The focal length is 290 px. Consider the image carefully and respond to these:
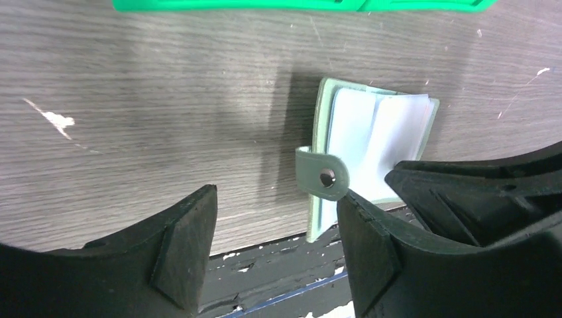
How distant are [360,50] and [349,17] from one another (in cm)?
2.5

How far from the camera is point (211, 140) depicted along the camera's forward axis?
0.173 meters

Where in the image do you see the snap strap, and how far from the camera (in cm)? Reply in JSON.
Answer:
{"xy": [323, 175], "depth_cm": 15.1}

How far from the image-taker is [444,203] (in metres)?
0.208

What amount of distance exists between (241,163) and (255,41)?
7.6 centimetres

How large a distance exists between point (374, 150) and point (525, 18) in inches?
9.47

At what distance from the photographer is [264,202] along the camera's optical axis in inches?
8.25

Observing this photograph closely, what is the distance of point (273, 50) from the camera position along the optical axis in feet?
0.566

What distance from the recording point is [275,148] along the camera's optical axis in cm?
19.8

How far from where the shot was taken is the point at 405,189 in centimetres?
22.6

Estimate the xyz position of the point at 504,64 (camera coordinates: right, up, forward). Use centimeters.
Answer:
(24.5, 10.5, 30.9)

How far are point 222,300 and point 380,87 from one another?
0.209 metres

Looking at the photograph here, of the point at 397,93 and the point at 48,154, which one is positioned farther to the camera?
the point at 397,93

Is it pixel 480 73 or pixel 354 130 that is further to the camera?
pixel 480 73

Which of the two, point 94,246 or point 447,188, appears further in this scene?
point 447,188

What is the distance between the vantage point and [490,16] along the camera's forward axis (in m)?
0.268

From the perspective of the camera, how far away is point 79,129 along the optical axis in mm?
138

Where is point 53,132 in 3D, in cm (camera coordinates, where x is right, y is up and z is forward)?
(-10.6, 1.4, 13.3)
